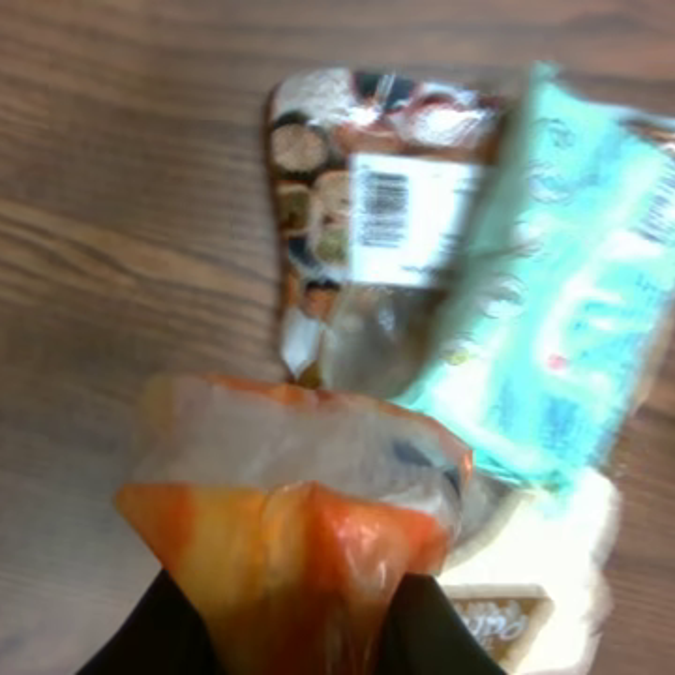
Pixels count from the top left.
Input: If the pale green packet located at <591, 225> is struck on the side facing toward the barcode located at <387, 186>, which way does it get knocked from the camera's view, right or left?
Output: Right
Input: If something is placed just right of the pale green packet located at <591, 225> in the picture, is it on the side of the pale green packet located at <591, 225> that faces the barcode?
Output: No
